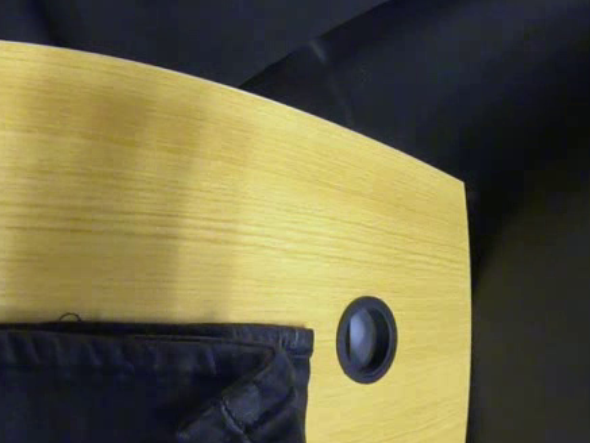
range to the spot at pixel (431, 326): 32 centimeters
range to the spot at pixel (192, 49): 54 centimeters
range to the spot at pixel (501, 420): 29 centimeters
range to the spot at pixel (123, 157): 19 centimeters
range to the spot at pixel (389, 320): 28 centimeters
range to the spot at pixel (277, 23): 48 centimeters
